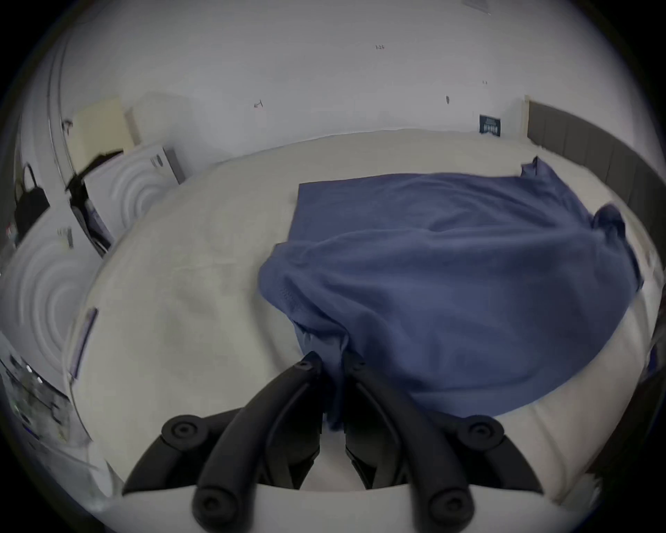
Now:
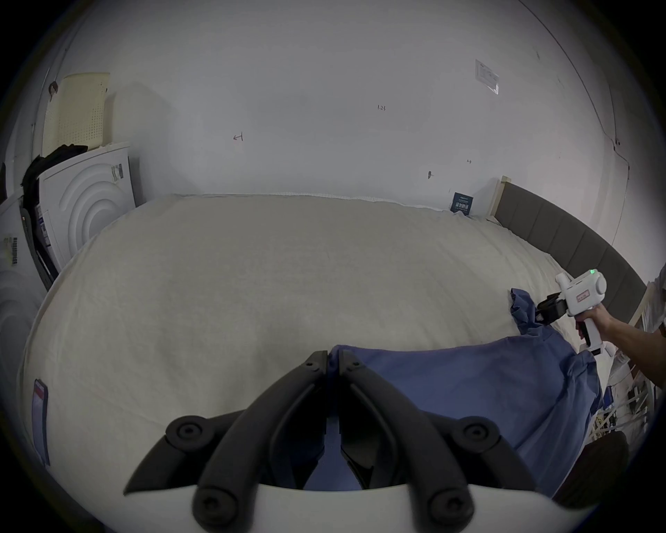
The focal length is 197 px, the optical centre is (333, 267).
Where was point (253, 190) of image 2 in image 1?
[282, 142]
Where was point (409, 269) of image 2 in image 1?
[419, 155]
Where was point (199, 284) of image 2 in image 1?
[236, 189]
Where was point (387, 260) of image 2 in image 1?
[399, 152]
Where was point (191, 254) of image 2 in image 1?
[230, 180]
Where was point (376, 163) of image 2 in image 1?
[390, 95]
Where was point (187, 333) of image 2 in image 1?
[223, 212]
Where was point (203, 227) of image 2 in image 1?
[239, 167]
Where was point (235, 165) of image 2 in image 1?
[261, 125]
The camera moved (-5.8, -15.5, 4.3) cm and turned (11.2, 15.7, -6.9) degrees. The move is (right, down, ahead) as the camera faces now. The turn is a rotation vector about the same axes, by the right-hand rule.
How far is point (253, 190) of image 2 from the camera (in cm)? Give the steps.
Same point in image 1: (282, 142)
Lens distortion: too large to triangulate
Depth by eye ≈ 86.9 cm
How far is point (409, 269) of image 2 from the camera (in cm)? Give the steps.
Same point in image 1: (419, 155)
Lens distortion: too large to triangulate
Depth by eye ≈ 40.4 cm
